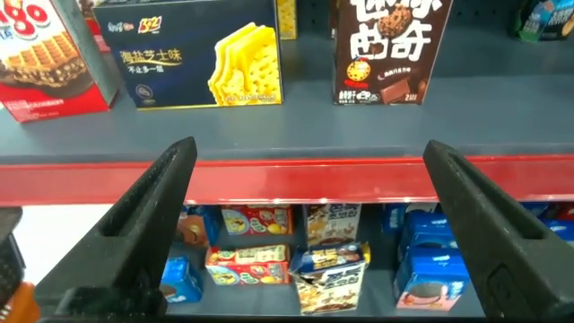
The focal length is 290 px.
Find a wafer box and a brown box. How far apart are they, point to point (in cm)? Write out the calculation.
Wafer box: at (194, 48), depth ≈ 27.3 cm
Brown box: at (389, 35), depth ≈ 25.5 cm
Gap across the image ≈ 17.8 cm
Depth gap = 27.3 − 25.5 = 1.8 cm
Total distance = √(gap across the image² + depth gap²) = √(17.8² + 1.8²) = 17.9 cm
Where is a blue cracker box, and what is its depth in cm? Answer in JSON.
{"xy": [180, 286], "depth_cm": 52.7}
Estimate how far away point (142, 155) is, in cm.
27.4
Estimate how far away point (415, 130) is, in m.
0.269
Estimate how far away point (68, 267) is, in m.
0.068
